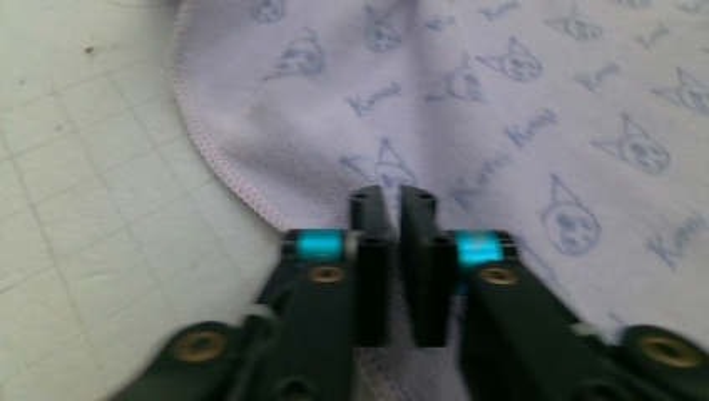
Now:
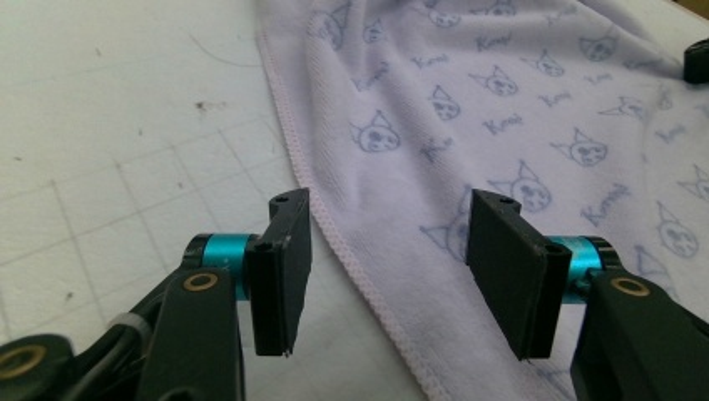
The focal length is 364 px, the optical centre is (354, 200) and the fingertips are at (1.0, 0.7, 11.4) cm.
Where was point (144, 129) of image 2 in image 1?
[27, 78]
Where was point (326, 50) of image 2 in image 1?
out of view
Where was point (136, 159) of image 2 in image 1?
[15, 108]
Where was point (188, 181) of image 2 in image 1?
[67, 123]
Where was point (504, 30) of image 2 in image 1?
out of view
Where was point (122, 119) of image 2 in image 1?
[4, 71]
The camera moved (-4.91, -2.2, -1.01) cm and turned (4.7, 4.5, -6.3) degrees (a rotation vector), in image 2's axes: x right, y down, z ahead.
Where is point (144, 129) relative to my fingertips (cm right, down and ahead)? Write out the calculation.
Match in image 1: (27, 78)
Lens distortion: small
Corrected for the turn = (27, 78) rotated by (-4.7, -4.5, 6.3) degrees = (-3, 65)
Shift in x = -3 - 144 = -147 px
Pixels from centre = -3 - 354 = -357 px
Depth = (focal length × move right - pixels from centre × move ahead) / shift = (364 × (-4.91) - (-357) × (-1.01)) / (-147) = (-1787.24 - 360.57) / (-147) = -2147.81 / (-147) = 14.6 cm
Right of the camera = (x - centre x) × depth / focal length = (144 - 354) × 14.6 / 364 = -8.4 cm
Down from the camera = (y - centre y) × depth / focal length = (129 - 200) × 14.6 / 364 = -2.8 cm
Offset = (right, down, depth) - fingertips = (-8.4, -2.8, 14.6) - (1.0, 0.7, 11.4) = (-9.4, -3.5, 3.2) cm
Between the fingers? no
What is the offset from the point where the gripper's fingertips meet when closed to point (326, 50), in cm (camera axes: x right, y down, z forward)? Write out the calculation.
Match in image 1: out of view, so can't triangulate
Estimated depth ≈ 18.9 cm
Right of the camera = (x - centre x) × depth / focal length = (326 - 354) × 18.9 / 364 = -1.5 cm
Down from the camera = (y - centre y) × depth / focal length = (50 - 200) × 18.9 / 364 = -7.8 cm
Offset = (right, down, depth) - fingertips = (-1.5, -7.8, 18.9) - (1.0, 0.7, 11.4) = (-2.5, -8.5, 7.5) cm
Between the fingers? no
